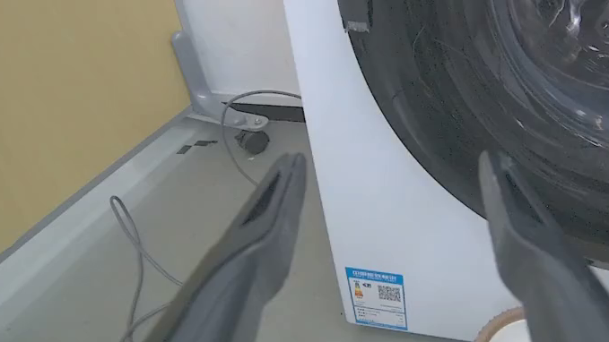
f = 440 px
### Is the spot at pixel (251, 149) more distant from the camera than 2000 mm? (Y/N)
N

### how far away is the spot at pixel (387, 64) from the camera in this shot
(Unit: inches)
Roughly 12.2 in.

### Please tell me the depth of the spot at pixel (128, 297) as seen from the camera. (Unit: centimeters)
Roughly 76.7 cm.

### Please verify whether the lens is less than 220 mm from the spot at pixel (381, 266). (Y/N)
N

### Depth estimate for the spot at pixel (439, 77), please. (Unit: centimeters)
The camera is 31.1 cm from the spot at pixel (439, 77).

